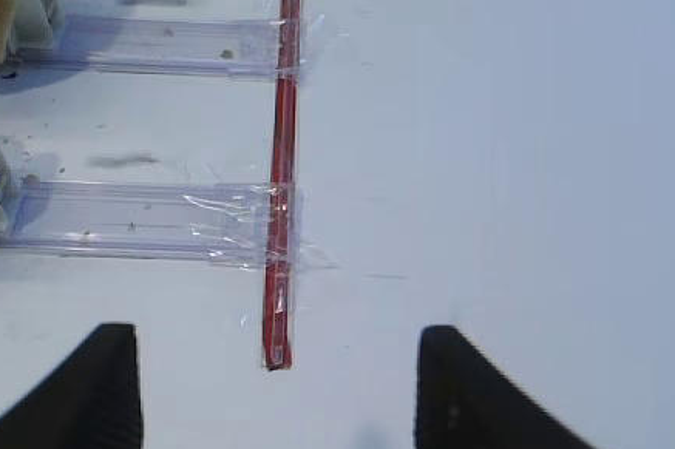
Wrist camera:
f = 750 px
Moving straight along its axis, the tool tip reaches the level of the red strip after 0.17 m.
